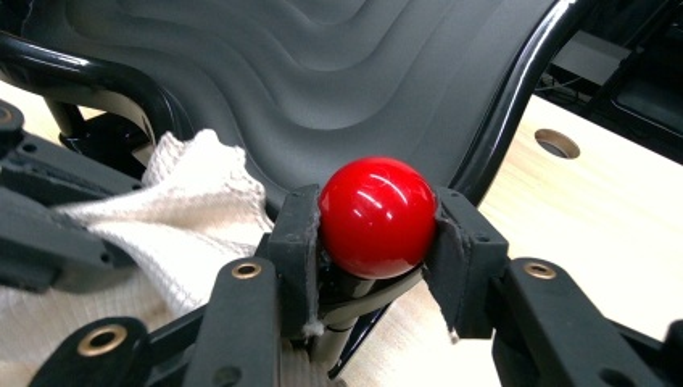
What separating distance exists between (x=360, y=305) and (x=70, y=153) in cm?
9.5

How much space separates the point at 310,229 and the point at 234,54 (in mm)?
124

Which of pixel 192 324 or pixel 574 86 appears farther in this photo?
pixel 574 86

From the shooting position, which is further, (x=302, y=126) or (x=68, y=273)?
(x=302, y=126)

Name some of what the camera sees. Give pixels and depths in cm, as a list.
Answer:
- red ball (377, 216): 8.3 cm
- cloth (186, 202): 9.5 cm

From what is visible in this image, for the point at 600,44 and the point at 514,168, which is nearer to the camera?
the point at 514,168

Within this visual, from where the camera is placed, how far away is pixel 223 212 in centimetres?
9.9

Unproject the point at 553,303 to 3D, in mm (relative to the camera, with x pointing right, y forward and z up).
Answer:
(35, 57, -18)

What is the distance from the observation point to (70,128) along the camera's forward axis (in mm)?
267

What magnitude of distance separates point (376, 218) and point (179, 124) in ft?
0.342

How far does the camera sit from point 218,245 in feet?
0.314

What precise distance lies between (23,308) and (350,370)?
6.00 inches

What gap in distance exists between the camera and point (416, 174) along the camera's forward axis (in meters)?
0.091

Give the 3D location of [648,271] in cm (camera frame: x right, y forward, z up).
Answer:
(24.7, 27.9, -6.3)

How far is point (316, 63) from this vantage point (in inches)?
6.10

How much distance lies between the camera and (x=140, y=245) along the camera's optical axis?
3.49 inches

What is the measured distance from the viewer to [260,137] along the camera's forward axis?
15.0cm

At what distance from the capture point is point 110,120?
0.284 m
